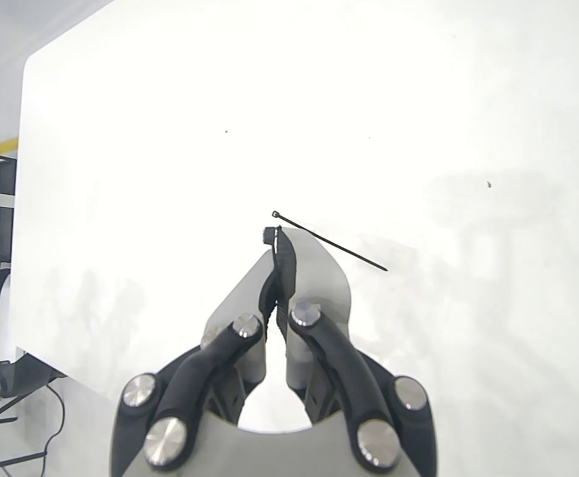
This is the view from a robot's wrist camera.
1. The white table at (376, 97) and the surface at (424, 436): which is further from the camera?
The white table at (376, 97)
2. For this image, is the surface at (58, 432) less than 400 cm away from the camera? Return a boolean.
True
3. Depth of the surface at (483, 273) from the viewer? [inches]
7.3 in
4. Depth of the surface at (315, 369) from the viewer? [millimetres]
82 mm
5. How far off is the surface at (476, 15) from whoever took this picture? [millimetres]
193 mm
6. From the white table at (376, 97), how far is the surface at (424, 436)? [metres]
0.236 m
